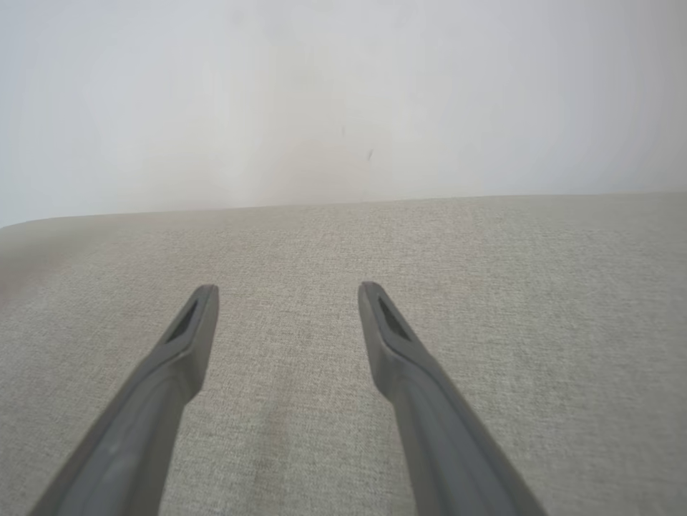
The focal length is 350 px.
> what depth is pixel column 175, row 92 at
It's about 19.9 in away.
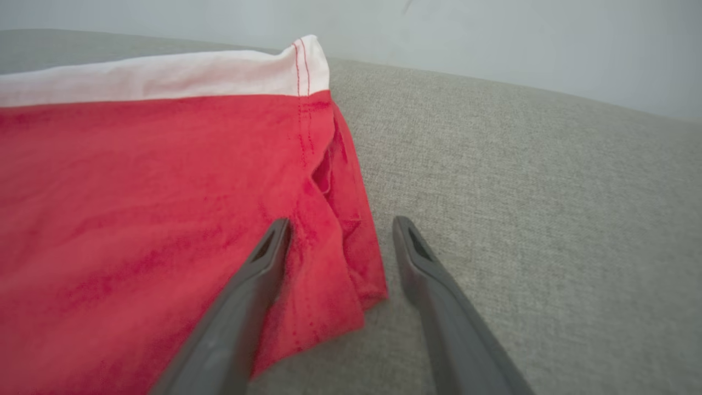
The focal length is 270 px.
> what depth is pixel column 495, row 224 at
It's about 4.0 in away.
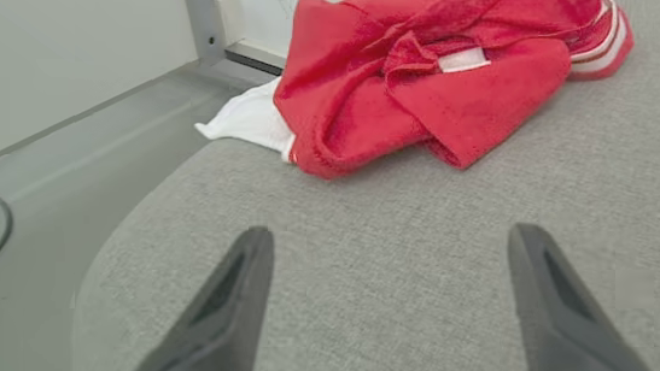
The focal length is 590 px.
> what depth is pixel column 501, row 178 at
It's about 10.9 in away.
